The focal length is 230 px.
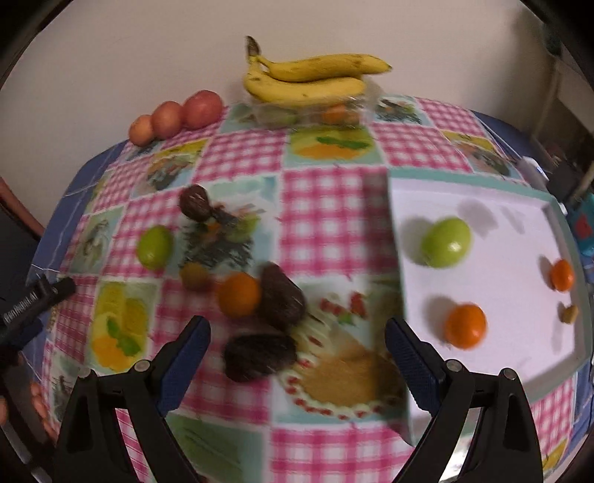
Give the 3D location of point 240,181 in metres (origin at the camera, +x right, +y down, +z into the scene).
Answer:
(-0.064, -0.084, 0.248)

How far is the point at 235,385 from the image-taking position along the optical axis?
6.04 inches

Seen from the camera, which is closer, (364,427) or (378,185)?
(364,427)

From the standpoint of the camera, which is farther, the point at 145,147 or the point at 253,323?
the point at 145,147

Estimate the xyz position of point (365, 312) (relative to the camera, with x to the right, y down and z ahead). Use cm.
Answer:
(5.5, 4.5, 16.9)

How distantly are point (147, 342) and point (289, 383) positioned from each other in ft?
0.467

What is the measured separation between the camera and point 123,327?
0.608ft

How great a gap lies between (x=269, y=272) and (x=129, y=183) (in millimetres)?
321

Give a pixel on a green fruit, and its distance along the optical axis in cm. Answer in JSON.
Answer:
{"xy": [445, 242], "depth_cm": 14.4}

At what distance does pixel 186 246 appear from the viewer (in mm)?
222

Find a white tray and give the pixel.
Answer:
[493, 208]

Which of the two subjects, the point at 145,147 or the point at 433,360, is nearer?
the point at 433,360

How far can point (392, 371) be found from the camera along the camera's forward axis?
14.4cm

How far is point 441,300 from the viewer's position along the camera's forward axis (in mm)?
158

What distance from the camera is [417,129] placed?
27.6cm

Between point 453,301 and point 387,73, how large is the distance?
410 millimetres

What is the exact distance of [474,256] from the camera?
0.552 ft

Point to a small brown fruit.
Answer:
[570,314]

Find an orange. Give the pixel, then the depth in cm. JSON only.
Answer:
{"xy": [237, 293], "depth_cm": 15.9}

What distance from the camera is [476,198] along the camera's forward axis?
0.195 metres

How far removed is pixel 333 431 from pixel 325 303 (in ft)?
0.338
